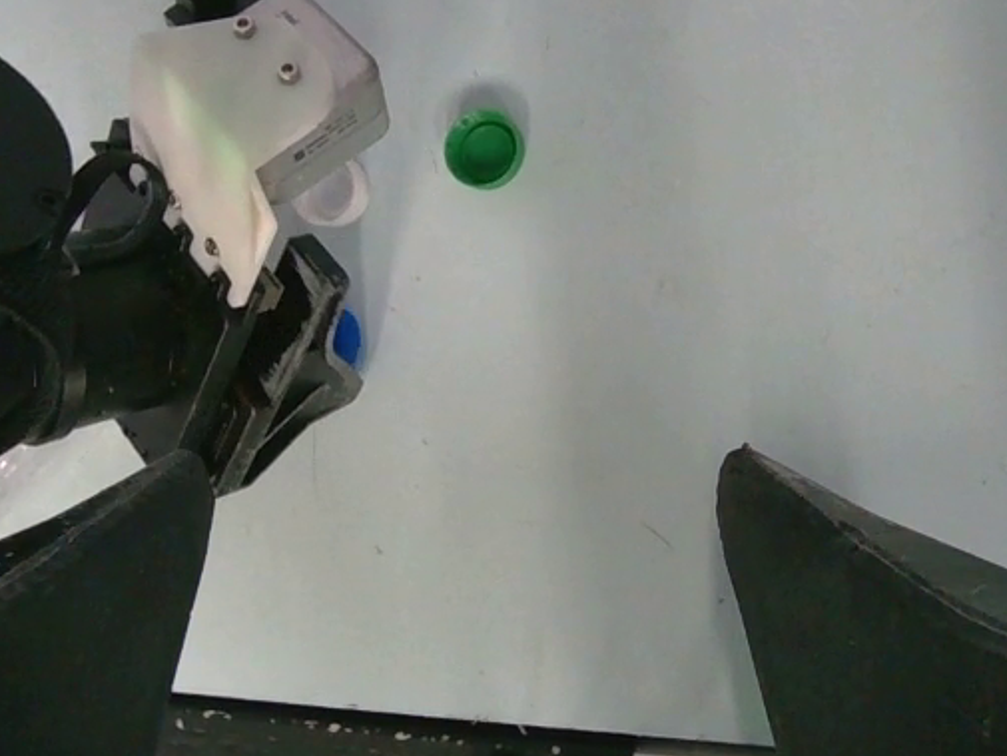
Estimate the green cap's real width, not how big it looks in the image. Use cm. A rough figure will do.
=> 3 cm
